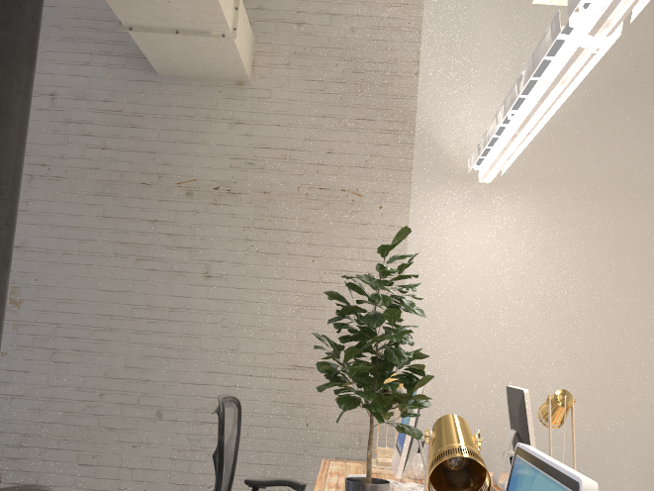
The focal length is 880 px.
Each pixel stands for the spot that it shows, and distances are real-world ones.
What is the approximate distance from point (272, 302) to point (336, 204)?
0.74 metres

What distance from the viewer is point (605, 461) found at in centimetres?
530

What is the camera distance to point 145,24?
187 inches

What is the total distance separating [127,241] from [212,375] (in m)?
1.00

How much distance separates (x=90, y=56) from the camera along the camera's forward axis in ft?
18.7

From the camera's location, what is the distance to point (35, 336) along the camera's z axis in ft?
18.0

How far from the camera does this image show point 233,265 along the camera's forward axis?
551 centimetres

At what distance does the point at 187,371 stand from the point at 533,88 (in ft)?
9.48

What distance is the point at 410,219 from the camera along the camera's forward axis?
5512mm

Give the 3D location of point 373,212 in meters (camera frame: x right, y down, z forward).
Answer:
(0.29, -0.21, 5.52)

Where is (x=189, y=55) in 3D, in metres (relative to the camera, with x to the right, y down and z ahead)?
(-0.81, -1.12, 5.20)

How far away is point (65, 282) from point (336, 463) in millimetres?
2104

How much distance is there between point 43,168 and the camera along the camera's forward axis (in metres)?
5.62

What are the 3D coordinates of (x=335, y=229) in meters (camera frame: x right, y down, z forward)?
(0.06, -0.10, 5.52)

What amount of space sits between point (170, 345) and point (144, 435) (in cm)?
56

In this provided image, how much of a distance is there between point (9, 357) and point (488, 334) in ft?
9.73

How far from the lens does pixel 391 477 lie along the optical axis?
4.31 metres

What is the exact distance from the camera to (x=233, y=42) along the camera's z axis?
4.91 metres
